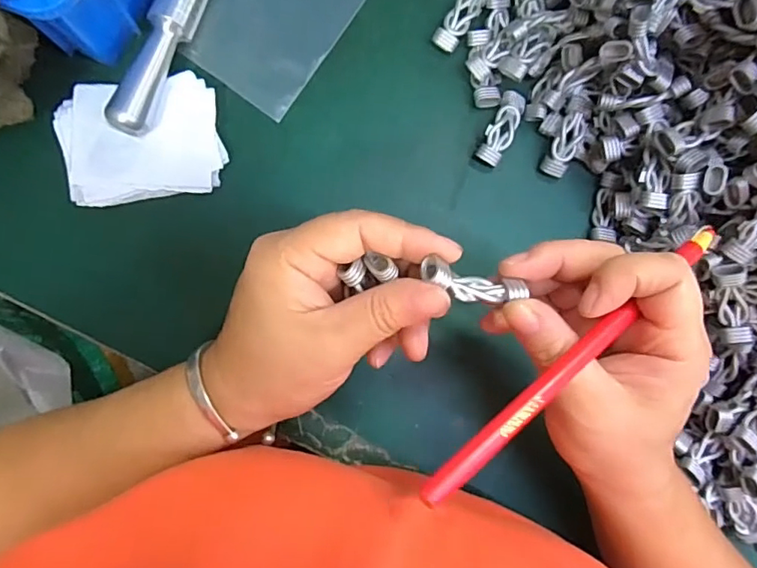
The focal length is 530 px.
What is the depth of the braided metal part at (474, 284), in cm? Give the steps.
Edge pixels: (420, 265), (530, 297)
Physical span across the line of sight ≈ 4.7 cm
Span in the image = √((530 − 420)² + (297 − 265)²) = 115 px
Distance = focal length × physical span / span in the image = 530 × 4.7 / 115 = 21.7 cm
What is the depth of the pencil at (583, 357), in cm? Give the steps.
Edge pixels: (425, 501), (712, 229)
Physical span across the line of sight ≈ 15.5 cm
Span in the image = √((712 − 425)² + (501 − 229)²) = 395 px
Distance = focal length × physical span / span in the image = 530 × 15.5 / 395 = 20.8 cm
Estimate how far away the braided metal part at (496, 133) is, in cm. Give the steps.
Edge pixels: (519, 93), (485, 164)
Physical span across the line of sight ≈ 4.7 cm
Span in the image = √((519 − 485)² + (164 − 93)²) = 79 px
Distance = focal length × physical span / span in the image = 530 × 4.7 / 79 = 31.5 cm
